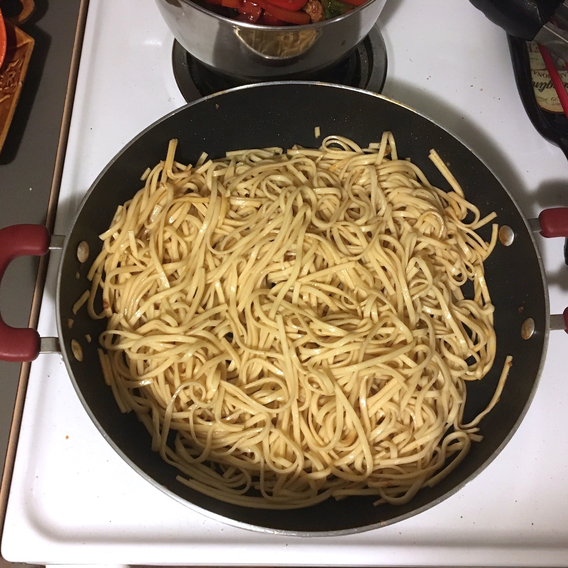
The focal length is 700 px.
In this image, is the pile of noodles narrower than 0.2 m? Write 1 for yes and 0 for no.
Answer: 0
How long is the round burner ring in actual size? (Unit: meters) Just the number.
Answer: 0.165
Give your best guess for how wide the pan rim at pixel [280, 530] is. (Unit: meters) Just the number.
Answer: 0.287
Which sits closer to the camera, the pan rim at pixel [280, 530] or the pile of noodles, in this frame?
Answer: pan rim
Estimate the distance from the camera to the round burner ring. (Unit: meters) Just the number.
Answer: 0.540
